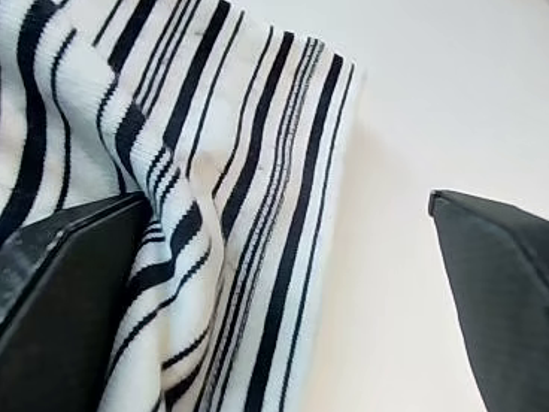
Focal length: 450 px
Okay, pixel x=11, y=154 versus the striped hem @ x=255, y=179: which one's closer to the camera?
pixel x=11, y=154
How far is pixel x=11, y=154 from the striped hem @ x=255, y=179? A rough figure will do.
approximately 5 cm
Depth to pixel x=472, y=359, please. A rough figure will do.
approximately 9 cm
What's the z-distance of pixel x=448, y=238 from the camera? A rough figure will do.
approximately 9 cm
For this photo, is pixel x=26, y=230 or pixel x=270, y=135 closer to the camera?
pixel x=26, y=230
